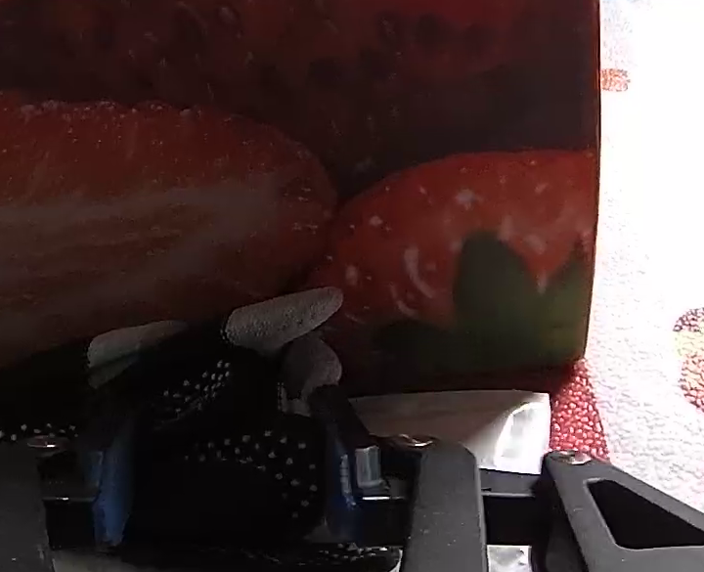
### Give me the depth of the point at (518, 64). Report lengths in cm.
roughly 14 cm

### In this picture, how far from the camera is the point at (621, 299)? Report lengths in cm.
roughly 21 cm

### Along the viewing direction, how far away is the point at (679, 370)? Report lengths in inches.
roughly 7 in

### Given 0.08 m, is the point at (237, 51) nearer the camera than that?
no

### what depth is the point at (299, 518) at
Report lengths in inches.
roughly 5 in

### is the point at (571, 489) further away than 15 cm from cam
no

